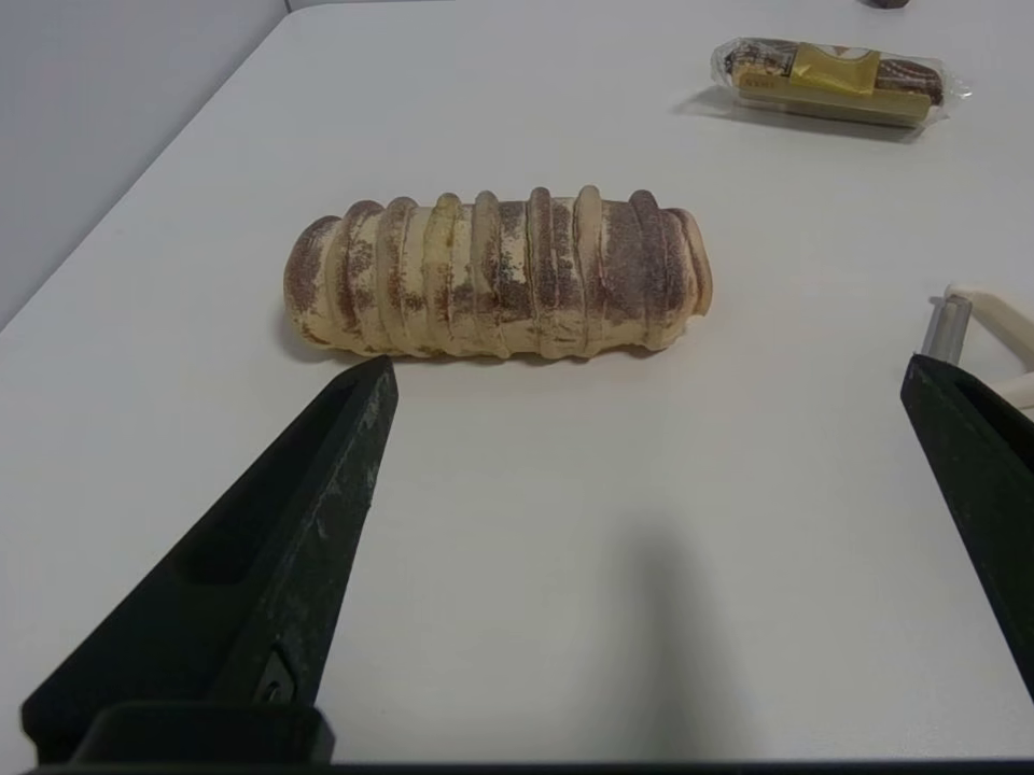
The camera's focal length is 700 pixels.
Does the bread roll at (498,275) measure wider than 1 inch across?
yes
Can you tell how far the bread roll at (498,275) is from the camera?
I'd estimate 10.4 inches.
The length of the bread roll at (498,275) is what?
Somewhere around 6.8 inches.
